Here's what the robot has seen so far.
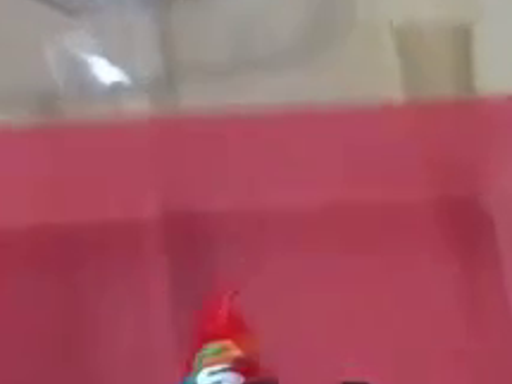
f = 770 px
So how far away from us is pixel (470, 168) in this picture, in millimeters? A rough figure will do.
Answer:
288 mm, roughly.
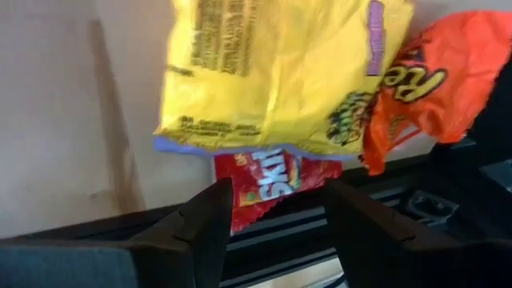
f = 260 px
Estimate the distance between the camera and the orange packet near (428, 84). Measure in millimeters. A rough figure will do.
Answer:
I'd say 92 mm.
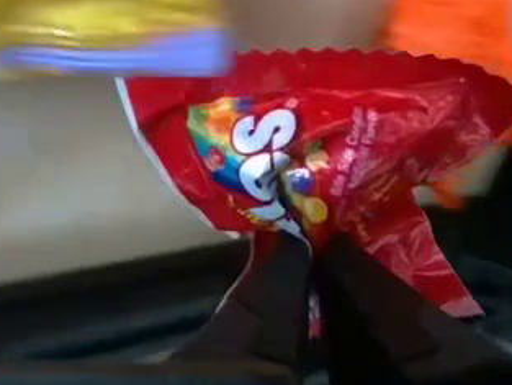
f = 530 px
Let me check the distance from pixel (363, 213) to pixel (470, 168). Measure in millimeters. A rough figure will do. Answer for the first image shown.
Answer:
Around 46 mm, point to point.
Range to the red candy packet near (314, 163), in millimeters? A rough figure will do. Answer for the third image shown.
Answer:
About 98 mm from the camera.
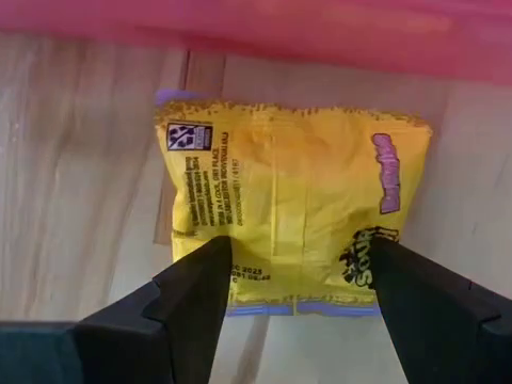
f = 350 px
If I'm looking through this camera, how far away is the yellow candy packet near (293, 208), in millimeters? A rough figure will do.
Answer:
The depth is 98 mm.
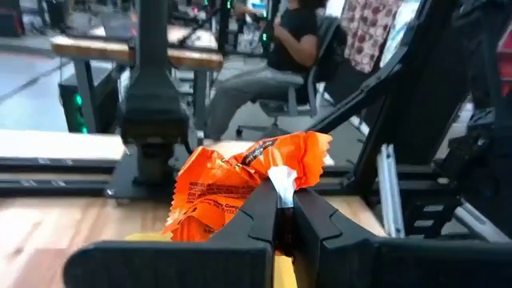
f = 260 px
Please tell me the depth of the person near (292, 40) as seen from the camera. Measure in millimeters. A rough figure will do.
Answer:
About 1695 mm from the camera.
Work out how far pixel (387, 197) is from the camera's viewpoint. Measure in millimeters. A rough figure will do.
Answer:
It's roughly 422 mm from the lens.
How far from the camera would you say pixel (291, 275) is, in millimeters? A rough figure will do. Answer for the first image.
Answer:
Approximately 266 mm.
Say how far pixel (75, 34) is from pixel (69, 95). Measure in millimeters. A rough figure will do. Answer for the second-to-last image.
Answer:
I'd say 18 mm.
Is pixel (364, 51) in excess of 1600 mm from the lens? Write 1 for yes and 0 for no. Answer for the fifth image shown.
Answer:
1
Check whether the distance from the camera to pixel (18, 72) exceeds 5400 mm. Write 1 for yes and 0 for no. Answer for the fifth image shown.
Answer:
0
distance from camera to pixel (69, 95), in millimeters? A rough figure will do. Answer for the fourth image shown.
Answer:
The camera is 109 mm from pixel (69, 95).
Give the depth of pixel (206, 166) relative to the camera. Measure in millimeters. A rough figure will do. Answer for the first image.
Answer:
Roughly 273 mm.
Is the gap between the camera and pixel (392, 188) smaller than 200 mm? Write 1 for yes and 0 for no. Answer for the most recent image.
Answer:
0
